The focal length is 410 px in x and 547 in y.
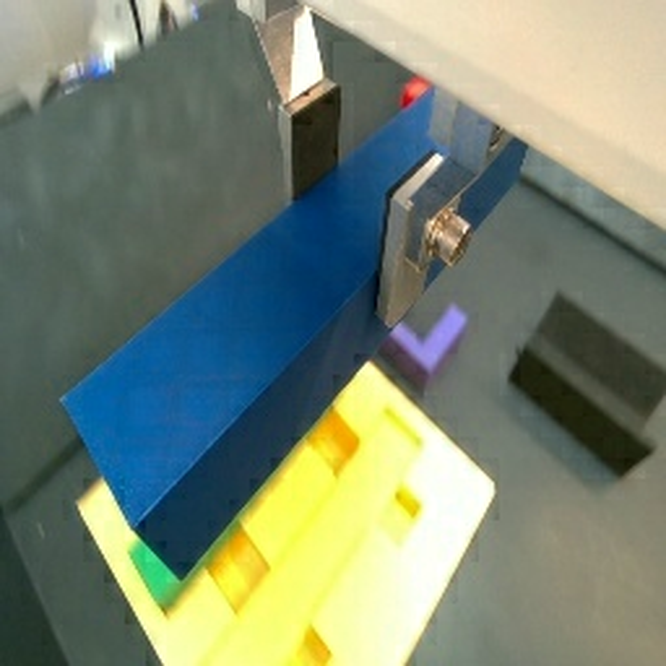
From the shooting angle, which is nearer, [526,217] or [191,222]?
[191,222]

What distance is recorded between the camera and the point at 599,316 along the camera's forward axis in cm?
45.7

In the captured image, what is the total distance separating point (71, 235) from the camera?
1.225 feet

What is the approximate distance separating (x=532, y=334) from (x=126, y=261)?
0.430 metres

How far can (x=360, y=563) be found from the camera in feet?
0.957

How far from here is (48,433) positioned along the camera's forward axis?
0.371 meters

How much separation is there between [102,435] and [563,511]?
38.7 cm

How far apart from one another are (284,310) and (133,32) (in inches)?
20.74

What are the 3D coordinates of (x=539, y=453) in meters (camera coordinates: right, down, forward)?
(0.204, 0.084, 0.385)

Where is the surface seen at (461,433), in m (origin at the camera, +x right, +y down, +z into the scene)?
(0.132, 0.071, 0.394)

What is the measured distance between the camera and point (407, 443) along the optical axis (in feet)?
1.121

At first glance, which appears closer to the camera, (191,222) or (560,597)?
(560,597)

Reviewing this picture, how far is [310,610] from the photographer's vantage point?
0.936 ft

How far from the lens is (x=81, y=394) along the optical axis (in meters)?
0.103

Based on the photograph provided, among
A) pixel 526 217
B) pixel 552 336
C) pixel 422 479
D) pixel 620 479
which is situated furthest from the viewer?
pixel 526 217

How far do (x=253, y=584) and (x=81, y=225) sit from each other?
28.8 centimetres

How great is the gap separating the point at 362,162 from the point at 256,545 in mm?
228

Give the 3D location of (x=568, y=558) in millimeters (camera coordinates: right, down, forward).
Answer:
(207, 142, 343)

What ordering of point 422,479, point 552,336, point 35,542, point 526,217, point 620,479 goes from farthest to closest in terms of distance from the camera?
point 526,217, point 552,336, point 620,479, point 35,542, point 422,479

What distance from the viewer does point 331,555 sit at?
302mm

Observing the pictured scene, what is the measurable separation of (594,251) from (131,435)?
56.3 cm

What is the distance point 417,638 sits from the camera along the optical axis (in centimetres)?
31.6

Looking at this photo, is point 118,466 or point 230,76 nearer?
point 118,466
